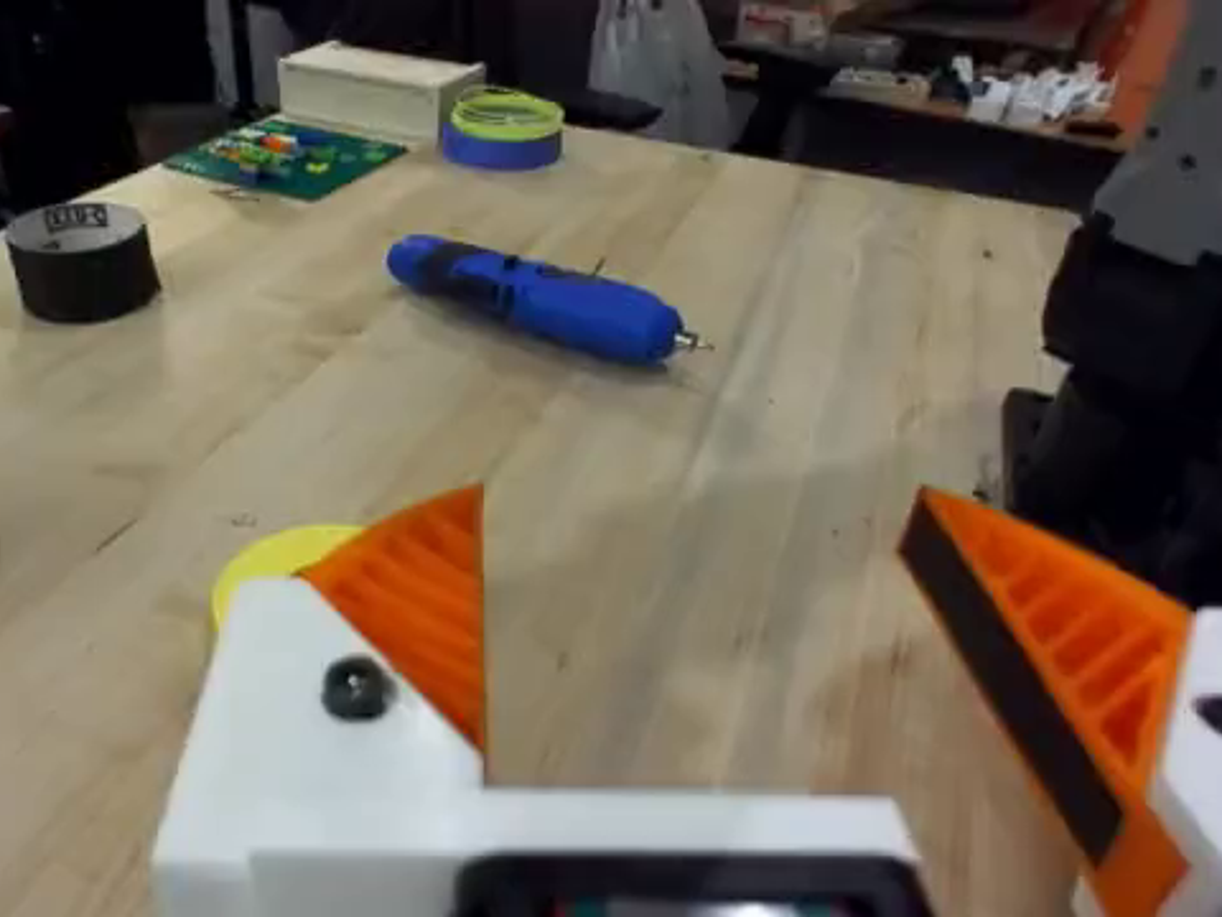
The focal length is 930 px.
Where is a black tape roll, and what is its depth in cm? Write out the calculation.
Position in the image: (80, 243)
Opposite edges: (18, 278), (149, 245)
Apparent size = sqrt((149 - 18)^2 + (278 - 245)^2) = 135 px
Physical size: about 8.1 cm
Depth = focal length * physical size / apparent size = 930 * 8.1 / 135 = 55.8 cm
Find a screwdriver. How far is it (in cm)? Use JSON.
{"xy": [594, 314], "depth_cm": 55.5}
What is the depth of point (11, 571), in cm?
40.5
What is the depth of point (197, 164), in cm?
83.1
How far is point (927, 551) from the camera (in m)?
0.182
